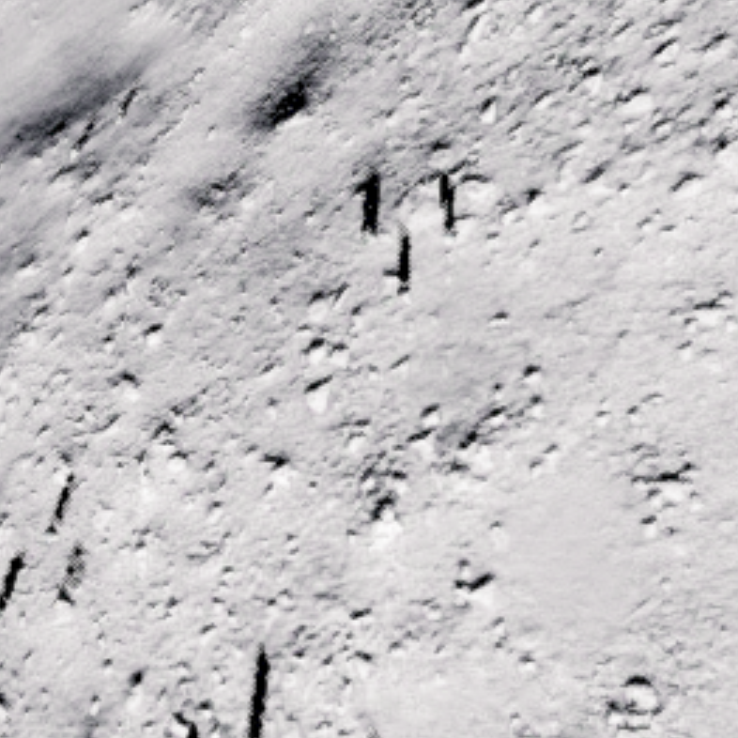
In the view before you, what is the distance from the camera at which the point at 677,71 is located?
239 centimetres

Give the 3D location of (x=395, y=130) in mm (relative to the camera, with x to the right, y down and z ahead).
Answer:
(56, -722, 2783)

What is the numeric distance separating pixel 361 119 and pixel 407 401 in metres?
1.01

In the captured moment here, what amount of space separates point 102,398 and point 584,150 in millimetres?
1661

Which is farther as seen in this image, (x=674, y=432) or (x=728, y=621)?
(x=674, y=432)

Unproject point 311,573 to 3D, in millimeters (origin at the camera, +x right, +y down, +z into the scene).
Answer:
(-167, 517, 2335)

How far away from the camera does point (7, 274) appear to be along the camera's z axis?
3.60 meters

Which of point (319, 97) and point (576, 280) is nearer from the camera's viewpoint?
point (576, 280)

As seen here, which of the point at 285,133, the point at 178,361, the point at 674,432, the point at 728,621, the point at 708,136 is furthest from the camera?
the point at 285,133

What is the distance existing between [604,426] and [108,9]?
10.4 feet

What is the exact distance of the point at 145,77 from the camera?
3.64 metres

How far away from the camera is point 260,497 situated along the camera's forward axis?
2484 mm

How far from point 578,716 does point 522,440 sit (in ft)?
1.92

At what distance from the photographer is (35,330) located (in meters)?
3.33

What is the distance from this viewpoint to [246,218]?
117 inches

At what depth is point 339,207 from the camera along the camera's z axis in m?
2.77

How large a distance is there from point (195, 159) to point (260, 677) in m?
1.85

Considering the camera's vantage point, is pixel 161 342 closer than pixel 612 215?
No

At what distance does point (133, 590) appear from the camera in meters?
2.59

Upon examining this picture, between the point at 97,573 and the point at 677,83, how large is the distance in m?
2.06

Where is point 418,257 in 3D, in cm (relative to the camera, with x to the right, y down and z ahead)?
(11, -31, 255)

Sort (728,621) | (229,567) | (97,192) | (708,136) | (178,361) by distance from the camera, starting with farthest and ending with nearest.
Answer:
1. (97,192)
2. (178,361)
3. (229,567)
4. (708,136)
5. (728,621)

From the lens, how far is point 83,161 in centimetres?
364
